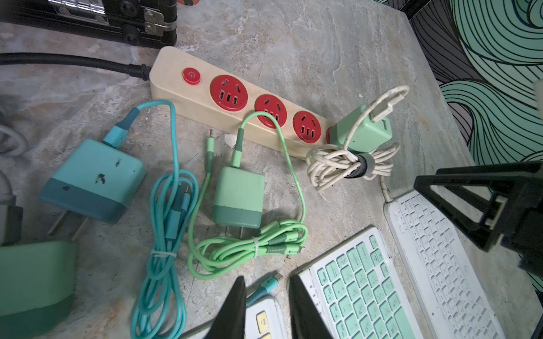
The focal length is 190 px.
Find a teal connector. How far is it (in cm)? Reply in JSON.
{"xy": [116, 137], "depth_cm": 14.4}
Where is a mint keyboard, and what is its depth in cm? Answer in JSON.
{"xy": [364, 308], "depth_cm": 20.8}
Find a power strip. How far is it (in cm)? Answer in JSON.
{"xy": [213, 98], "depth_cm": 17.6}
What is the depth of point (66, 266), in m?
0.12
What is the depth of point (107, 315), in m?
0.13
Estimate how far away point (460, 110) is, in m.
0.49
